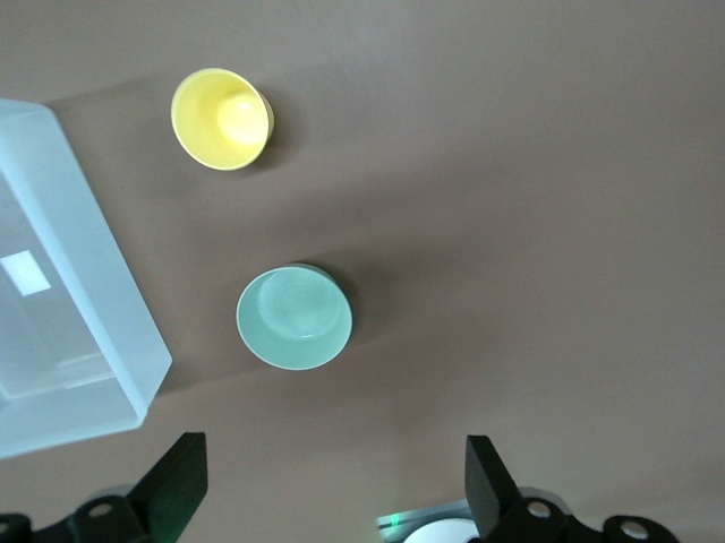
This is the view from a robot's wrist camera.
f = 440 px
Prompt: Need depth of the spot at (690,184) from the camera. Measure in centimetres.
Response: about 45.8 cm

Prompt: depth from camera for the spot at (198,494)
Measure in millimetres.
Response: about 143 mm

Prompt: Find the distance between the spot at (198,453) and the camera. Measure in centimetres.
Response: about 14.4 cm

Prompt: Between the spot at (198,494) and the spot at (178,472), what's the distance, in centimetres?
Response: about 2.1 cm

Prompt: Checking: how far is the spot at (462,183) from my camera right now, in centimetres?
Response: about 45.6 cm

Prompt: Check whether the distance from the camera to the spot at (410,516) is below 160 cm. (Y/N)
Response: Y

